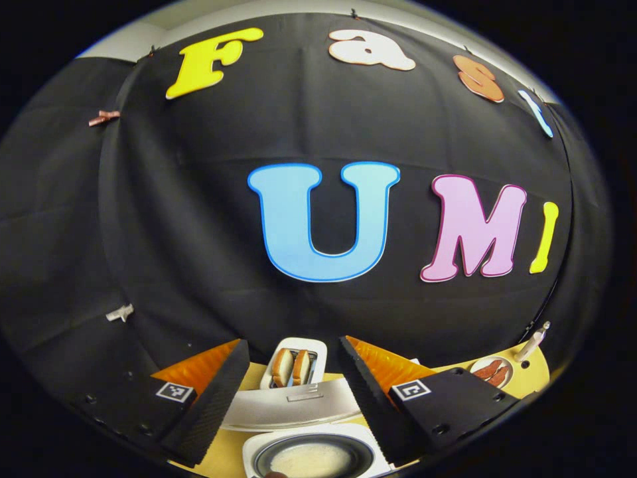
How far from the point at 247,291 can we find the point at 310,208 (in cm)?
29.5

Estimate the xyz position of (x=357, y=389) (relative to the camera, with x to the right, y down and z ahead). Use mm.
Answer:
(26, 95, 90)

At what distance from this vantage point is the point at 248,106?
0.379m

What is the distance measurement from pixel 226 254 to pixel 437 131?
2.038 ft

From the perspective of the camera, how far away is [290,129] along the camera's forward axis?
397 millimetres

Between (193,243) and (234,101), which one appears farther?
(193,243)

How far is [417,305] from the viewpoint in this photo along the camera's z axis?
50.4 centimetres

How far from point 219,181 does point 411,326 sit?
66.6 centimetres

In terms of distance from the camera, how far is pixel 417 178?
416 millimetres

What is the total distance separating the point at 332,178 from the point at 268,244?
220mm

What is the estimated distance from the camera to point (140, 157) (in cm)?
38.5

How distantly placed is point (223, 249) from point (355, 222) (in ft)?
1.057

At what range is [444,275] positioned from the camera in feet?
1.561

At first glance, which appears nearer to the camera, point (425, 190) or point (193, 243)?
point (425, 190)

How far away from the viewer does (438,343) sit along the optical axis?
1.732 feet

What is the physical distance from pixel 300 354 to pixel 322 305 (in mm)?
160

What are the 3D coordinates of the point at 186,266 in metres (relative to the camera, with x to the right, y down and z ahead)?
(-0.350, 0.084, 0.485)

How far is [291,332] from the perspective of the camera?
21.76 inches

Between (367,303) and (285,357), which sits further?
(367,303)

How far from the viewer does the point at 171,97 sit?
0.354 meters

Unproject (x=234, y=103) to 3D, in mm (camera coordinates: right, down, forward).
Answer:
(-182, -369, 375)
